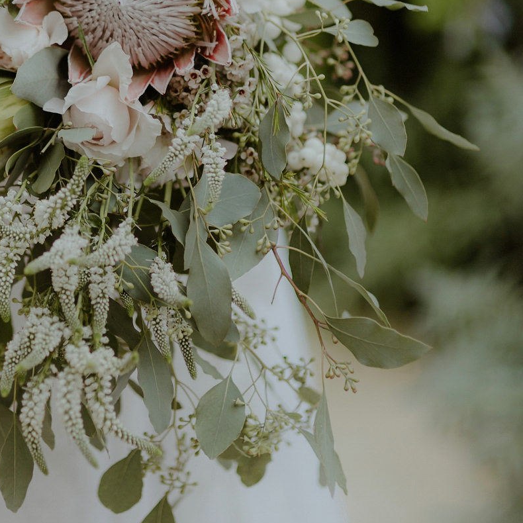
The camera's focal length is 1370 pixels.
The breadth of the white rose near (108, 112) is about 6.2 cm.
